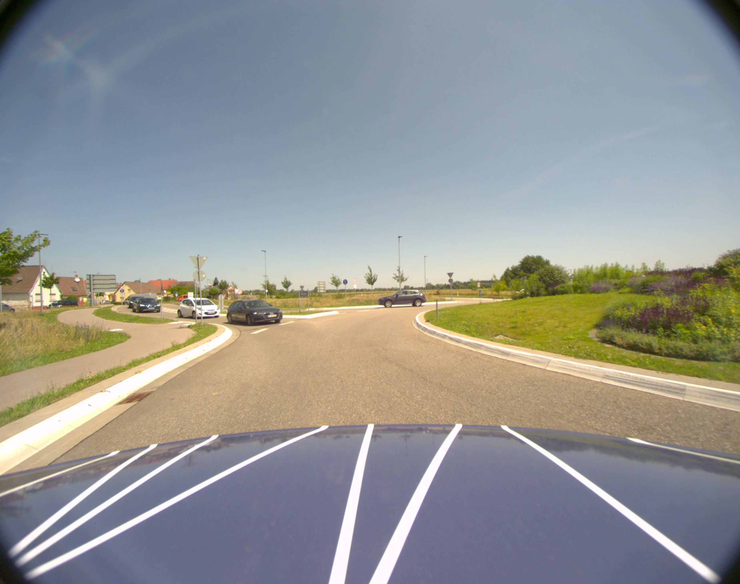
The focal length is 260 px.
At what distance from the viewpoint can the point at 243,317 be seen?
14366mm

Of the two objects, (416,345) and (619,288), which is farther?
(619,288)

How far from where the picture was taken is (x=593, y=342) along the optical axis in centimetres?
622

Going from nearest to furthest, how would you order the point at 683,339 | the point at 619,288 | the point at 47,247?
1. the point at 683,339
2. the point at 619,288
3. the point at 47,247

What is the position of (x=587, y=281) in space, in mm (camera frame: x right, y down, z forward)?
(10965, -705, 13168)

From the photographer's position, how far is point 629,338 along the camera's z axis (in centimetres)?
577

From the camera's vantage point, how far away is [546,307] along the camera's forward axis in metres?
10.8

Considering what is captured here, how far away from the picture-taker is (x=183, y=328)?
15.6 metres

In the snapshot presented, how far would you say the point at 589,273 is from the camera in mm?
14150

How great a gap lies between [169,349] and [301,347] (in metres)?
4.22

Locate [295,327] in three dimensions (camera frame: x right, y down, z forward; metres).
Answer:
(-3.93, 1.69, 13.44)

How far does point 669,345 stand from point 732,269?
5486mm

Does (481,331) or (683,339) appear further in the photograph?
(481,331)

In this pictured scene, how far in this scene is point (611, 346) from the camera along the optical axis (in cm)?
528

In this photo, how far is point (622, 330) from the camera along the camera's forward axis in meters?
6.08

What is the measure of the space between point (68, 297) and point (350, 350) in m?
78.7

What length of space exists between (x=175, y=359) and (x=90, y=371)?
2.09 meters

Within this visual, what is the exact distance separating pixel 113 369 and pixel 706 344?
12.2 metres

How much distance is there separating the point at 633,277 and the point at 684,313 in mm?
12589

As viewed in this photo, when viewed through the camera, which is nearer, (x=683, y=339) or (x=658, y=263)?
(x=683, y=339)

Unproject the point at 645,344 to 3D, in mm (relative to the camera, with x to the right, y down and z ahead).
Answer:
(4964, 899, 4714)

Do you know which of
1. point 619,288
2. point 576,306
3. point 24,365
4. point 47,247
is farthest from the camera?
point 47,247

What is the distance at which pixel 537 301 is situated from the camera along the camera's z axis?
13246 mm
